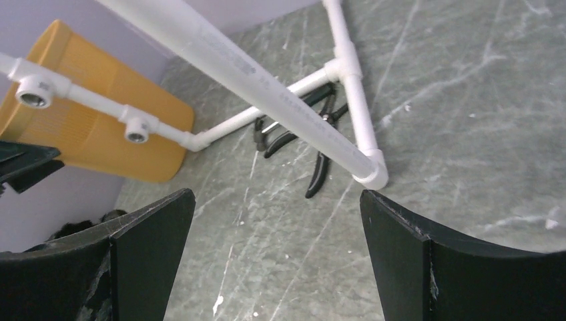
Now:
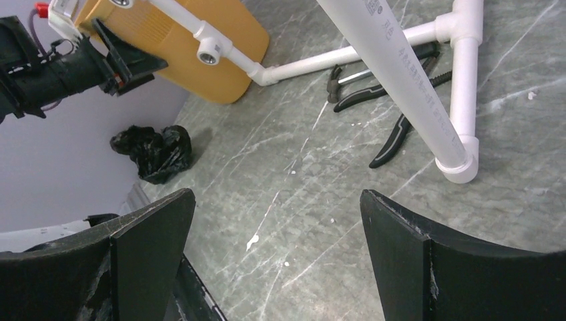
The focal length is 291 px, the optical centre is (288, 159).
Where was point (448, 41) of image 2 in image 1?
[338, 80]
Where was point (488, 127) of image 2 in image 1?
[386, 139]
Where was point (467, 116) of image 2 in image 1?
[368, 134]
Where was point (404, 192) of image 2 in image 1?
[339, 211]
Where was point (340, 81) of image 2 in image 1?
[263, 131]
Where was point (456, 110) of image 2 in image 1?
[358, 131]
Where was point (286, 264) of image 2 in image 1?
[255, 314]
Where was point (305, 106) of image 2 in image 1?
[239, 160]
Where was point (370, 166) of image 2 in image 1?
[307, 196]
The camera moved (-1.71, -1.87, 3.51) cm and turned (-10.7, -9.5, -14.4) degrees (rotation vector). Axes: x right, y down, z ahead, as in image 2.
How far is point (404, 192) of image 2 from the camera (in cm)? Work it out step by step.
Match in image 1: (339, 211)
Lens distortion: small
Without the rotation = (339, 211) rotated by (10.7, 9.5, 14.4) degrees = (380, 175)
Shift in x = 380 - 404 = -24 px
Pixels from centre = 380 - 288 = 92 px
Depth = (focal length * move right - pixels from centre * move ahead) / shift = (291 * (-1.71) - 92 * 3.51) / (-24) = (-497.61 - 322.92) / (-24) = -820.53 / (-24) = 34.2 cm
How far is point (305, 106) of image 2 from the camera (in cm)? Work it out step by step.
Match in image 1: (239, 160)
Lens distortion: small
Without the rotation = (239, 160) rotated by (10.7, 9.5, 14.4) degrees = (295, 100)
Shift in x = 295 - 305 = -10 px
Pixels from centre = 295 - 288 = 7 px
Depth = (focal length * move right - pixels from centre * move ahead) / shift = (291 * (-1.71) - 7 * 3.51) / (-10) = (-497.61 - 24.57) / (-10) = -522.18 / (-10) = 52.2 cm
